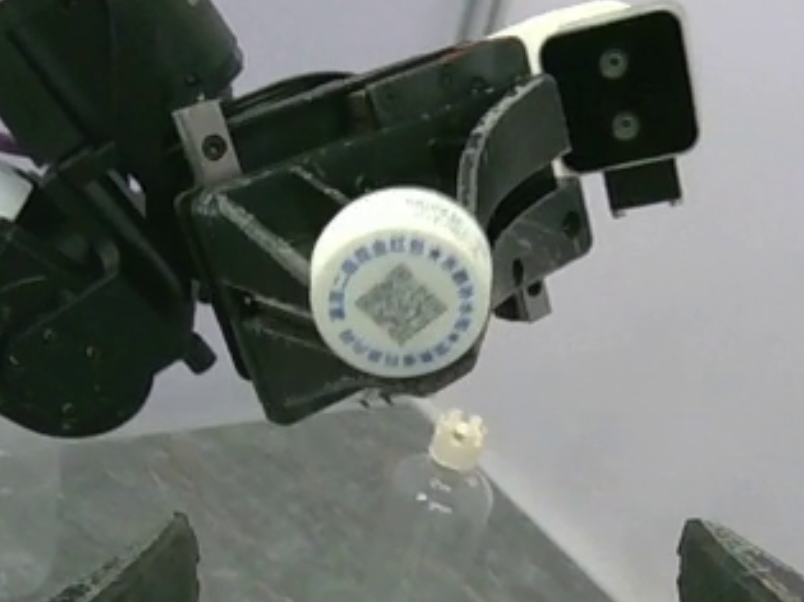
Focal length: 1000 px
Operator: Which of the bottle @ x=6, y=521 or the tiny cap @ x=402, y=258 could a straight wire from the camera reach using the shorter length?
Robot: the tiny cap
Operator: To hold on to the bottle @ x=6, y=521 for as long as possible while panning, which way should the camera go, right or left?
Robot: left
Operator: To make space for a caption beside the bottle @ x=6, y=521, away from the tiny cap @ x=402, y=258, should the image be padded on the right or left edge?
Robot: left
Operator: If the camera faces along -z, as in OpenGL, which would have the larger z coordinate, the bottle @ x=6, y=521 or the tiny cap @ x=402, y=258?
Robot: the tiny cap
